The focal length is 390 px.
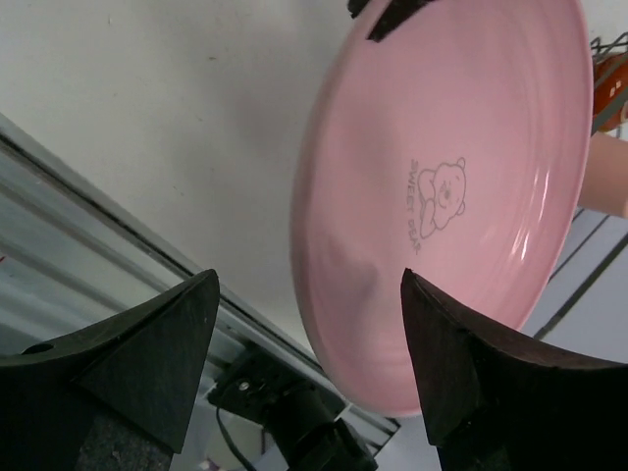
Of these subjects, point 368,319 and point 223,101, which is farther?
point 223,101

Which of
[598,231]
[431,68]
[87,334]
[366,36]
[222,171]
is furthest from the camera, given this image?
[598,231]

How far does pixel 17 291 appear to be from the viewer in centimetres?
24.2

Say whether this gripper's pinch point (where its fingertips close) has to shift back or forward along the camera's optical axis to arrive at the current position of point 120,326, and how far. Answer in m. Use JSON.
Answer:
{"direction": "back", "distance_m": 0.057}

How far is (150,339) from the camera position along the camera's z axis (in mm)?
94

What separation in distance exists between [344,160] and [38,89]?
0.615 ft

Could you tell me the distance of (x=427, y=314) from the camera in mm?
113

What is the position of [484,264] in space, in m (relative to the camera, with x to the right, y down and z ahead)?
(0.088, 0.017, 0.209)

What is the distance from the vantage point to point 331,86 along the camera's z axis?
0.11 meters

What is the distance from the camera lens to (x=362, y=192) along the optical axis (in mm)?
140

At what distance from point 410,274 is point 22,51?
224mm

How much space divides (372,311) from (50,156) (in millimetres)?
206

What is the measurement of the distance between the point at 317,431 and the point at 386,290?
0.893 feet

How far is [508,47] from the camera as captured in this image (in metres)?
0.17

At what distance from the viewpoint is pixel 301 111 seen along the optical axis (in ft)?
0.97

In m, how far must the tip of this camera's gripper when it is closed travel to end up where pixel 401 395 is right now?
0.07

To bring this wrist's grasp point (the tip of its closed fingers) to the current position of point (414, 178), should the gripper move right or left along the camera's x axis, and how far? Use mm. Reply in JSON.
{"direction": "right", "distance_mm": 44}

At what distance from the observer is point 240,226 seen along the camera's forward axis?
312 millimetres

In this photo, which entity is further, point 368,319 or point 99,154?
point 99,154

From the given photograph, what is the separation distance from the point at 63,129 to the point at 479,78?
0.23m

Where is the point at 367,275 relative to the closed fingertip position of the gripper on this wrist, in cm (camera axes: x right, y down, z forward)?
(2.3, -0.2, 0.1)

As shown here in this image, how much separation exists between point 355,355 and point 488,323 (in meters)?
0.06

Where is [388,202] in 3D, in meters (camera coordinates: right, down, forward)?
(0.026, -0.012, 0.152)

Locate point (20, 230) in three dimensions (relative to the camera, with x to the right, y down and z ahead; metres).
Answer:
(-0.182, -0.002, 0.229)

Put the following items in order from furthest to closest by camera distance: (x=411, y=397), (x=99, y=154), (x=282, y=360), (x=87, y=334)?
(x=282, y=360) > (x=99, y=154) > (x=411, y=397) > (x=87, y=334)

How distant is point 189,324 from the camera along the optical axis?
12.1cm
